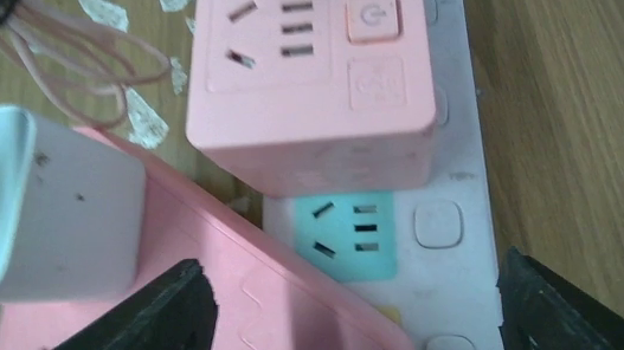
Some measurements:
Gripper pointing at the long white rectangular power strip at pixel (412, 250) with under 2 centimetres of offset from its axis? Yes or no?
No.
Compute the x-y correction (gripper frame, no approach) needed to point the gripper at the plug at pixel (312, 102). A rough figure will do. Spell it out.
Left by one centimetre, up by three centimetres.
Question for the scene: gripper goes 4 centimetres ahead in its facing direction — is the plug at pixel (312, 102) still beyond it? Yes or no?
No.
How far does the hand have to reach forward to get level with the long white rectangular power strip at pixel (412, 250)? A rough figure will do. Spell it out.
Five centimetres.
